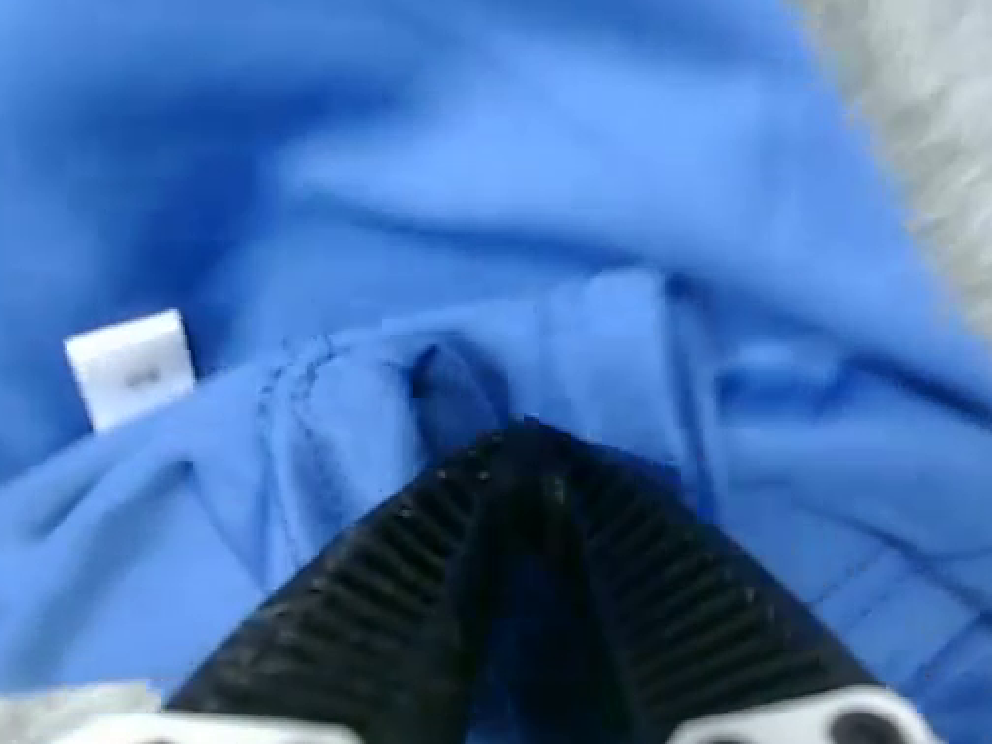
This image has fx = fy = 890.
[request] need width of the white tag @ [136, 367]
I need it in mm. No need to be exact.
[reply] about 18 mm
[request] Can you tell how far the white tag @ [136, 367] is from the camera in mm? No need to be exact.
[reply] about 135 mm
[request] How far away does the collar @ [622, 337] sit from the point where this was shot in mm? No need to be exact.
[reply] about 128 mm
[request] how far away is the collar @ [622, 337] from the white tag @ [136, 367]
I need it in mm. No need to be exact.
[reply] about 73 mm
